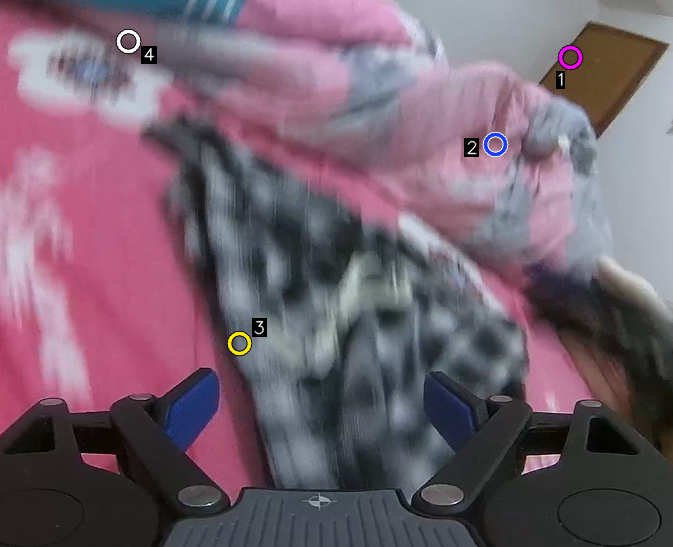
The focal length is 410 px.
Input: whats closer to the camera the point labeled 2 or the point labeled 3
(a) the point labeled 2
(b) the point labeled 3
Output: (b) the point labeled 3
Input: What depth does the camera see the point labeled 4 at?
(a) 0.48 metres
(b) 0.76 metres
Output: (a) 0.48 metres
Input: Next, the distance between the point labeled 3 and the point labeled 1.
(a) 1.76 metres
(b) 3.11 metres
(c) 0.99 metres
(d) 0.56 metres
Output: (b) 3.11 metres
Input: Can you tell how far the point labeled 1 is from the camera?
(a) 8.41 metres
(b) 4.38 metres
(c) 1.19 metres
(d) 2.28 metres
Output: (d) 2.28 metres
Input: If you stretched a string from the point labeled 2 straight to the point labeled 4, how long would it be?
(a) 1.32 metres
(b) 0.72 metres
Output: (b) 0.72 metres
